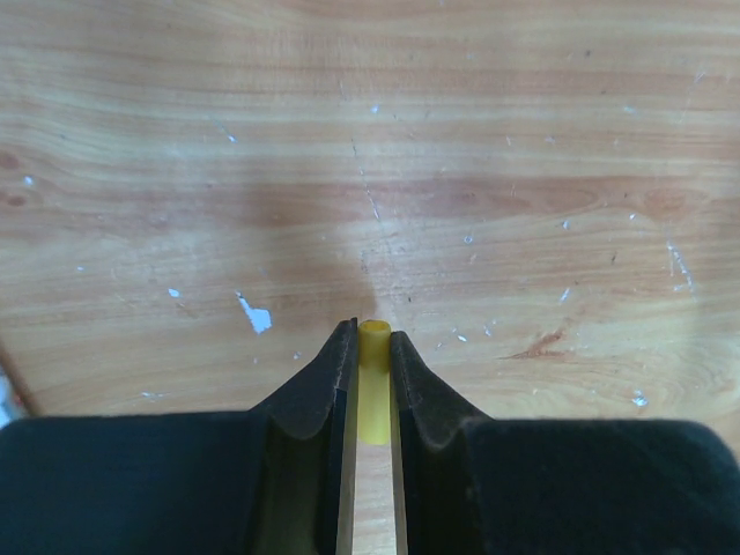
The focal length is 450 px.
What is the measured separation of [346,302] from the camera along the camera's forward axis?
0.537ft

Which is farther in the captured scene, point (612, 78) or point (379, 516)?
point (379, 516)

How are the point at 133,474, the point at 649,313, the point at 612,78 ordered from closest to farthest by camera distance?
the point at 133,474 → the point at 612,78 → the point at 649,313

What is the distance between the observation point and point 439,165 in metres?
0.155

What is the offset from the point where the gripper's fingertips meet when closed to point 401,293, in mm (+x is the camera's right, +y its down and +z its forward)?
(10, -14, 18)

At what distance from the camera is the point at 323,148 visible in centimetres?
14.5

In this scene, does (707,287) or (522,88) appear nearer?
(522,88)

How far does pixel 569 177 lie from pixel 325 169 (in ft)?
0.295

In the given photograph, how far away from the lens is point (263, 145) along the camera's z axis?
0.141m

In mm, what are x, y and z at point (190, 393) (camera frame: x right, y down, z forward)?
(-67, 40, 162)

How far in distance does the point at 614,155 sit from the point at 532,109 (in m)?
0.039

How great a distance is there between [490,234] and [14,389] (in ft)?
0.565

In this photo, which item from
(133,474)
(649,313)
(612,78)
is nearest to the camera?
(133,474)

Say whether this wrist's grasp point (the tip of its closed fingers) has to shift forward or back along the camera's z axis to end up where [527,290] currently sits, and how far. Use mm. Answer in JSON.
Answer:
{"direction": "forward", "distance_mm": 29}

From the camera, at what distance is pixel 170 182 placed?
13.8 cm

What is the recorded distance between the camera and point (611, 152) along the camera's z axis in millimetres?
167

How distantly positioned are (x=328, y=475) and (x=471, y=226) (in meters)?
0.116

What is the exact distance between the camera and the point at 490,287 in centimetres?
17.4

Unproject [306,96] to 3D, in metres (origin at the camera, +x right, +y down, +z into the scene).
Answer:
(-0.022, -0.057, 0.139)

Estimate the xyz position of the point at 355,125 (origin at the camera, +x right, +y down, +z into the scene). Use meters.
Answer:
(-0.007, -0.050, 0.145)

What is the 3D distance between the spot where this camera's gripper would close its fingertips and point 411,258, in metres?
0.033

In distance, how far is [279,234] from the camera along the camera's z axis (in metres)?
0.151

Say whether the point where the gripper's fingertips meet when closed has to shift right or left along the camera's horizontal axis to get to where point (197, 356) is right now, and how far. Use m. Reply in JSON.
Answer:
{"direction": "left", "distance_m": 0.063}

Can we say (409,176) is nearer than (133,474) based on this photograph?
No

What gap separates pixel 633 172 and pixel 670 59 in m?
0.040

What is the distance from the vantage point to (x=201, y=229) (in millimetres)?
145

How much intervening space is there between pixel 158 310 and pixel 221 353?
26 mm
